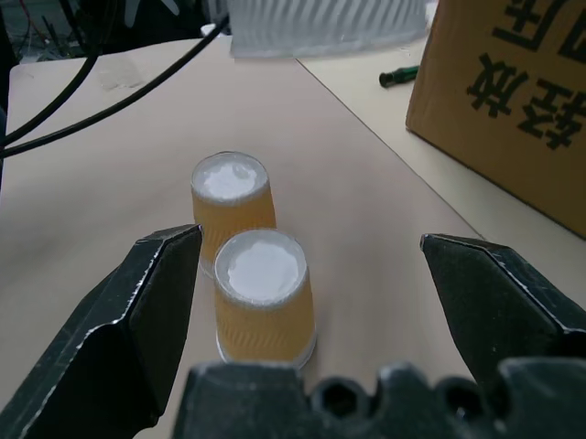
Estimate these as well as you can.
| proximity winner point (484, 144) vs point (435, 251) | point (435, 251) |
| point (426, 126) camera range | 401 mm |
| distance camera to point (429, 178) | 371 mm |
| point (314, 235) depth (from camera) | 315 mm |
| point (245, 179) vs point (507, 308) closest | point (507, 308) |
| distance from point (435, 251) to point (245, 179) | 158 mm |
